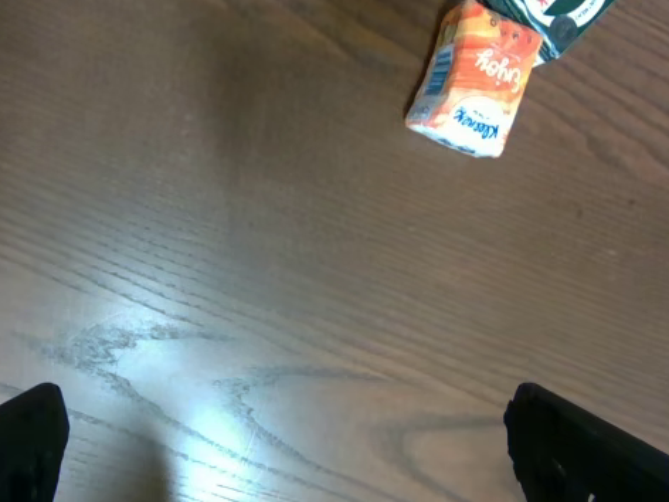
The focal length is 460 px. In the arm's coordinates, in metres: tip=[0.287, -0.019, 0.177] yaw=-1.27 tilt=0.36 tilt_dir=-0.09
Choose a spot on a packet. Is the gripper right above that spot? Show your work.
Packet: pixel (560, 13)
Spot straight below the gripper: (235, 267)
Gap right in the image ~ 0.178 m
Gap up in the image ~ 0.146 m
Image right, in the arm's axes = (cos(yaw), sin(yaw)) = (cos(-1.27), sin(-1.27)) = (0.296, -0.955)
Image up, in the arm's axes = (-sin(yaw), cos(yaw)) = (0.955, 0.296)
Move = gap right * image right + gap up * image up = 0.178 * (0.296, -0.955) + 0.146 * (0.955, 0.296) = (0.192, -0.127) m
Target = tip + move = (0.287, -0.019) + (0.192, -0.127) = (0.479, -0.146) m
Distance to move = sqrt(0.192**2 + (-0.127)**2) = 0.230 m
Lined up (within 0.02 m)? 0.230 >= 0.02, so no
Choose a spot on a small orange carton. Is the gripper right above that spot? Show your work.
Small orange carton: pixel (464, 111)
Spot straight below the gripper: (235, 267)
Gap right in the image ~ 0.122 m
Gap up in the image ~ 0.090 m
Image right, in the arm's axes = (cos(yaw), sin(yaw)) = (cos(-1.27), sin(-1.27)) = (0.296, -0.955)
Image up, in the arm's axes = (-sin(yaw), cos(yaw)) = (0.955, 0.296)
Move = gap right * image right + gap up * image up = 0.122 * (0.296, -0.955) + 0.090 * (0.955, 0.296) = (0.122, -0.090) m
Target = tip + move = (0.287, -0.019) + (0.122, -0.090) = (0.409, -0.109) m
Distance to move = sqrt(0.122**2 + (-0.090)**2) = 0.152 m
Lined up (within 0.02 m)? 0.152 >= 0.02, so no
